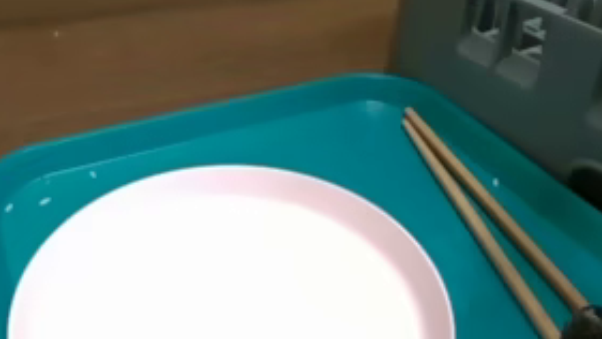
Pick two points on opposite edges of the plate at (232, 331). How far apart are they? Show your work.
Actual size ≈ 18.5 cm
Edges: (9, 318), (453, 318)
Size in the image = 453 − 9 = 444 px
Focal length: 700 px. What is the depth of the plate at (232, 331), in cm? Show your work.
Depth = focal length × actual size ÷ size in the image = 700 × 18.5 ÷ 444 = 29.2 cm
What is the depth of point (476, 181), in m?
0.398
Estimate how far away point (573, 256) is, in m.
0.350
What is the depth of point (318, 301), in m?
0.318
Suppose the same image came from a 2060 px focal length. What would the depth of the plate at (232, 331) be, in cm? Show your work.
Depth = focal length × actual size ÷ size in the image = 2060 × 18.5 ÷ 444 = 85.8 cm
